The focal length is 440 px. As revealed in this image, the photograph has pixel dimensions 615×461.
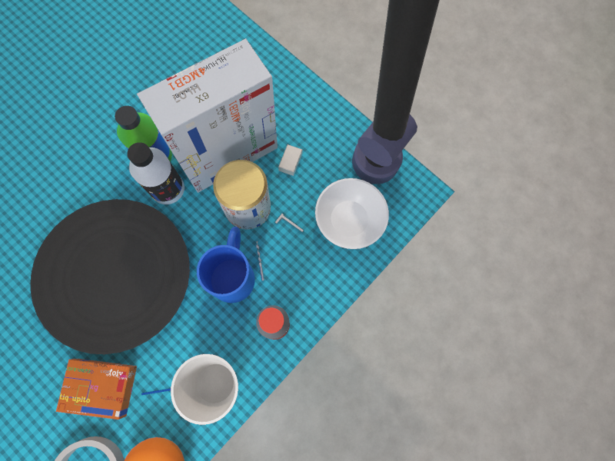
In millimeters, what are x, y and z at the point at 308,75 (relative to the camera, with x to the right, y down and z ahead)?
(2, -272, 769)

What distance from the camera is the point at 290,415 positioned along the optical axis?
127.5cm

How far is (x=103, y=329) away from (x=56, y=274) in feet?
0.370

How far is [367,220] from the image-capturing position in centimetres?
70.1

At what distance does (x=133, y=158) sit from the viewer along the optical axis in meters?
0.573

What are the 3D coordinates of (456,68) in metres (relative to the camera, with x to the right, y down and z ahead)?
(0.540, -0.588, 1.587)

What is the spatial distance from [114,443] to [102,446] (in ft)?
0.077

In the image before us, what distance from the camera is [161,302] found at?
0.652 m

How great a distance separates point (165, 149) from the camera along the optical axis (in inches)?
27.06

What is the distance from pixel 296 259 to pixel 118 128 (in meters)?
0.322

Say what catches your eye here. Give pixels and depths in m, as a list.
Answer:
- mug (226, 270): 0.673 m
- plate (110, 276): 0.665 m
- bottle (154, 173): 0.601 m
- box (215, 112): 0.534 m

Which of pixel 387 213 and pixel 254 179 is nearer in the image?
pixel 254 179

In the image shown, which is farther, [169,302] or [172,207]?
[172,207]

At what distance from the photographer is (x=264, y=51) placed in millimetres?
778

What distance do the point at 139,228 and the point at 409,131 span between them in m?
0.433

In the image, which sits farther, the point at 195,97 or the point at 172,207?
the point at 172,207

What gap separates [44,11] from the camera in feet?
2.570

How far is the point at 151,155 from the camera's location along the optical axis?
0.583 meters
